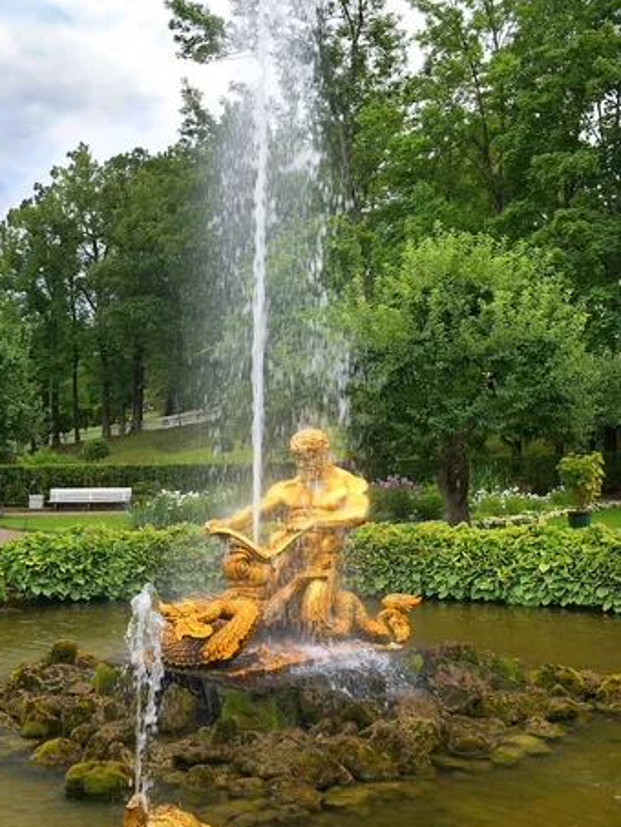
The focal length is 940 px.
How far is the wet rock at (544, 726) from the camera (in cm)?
759.0
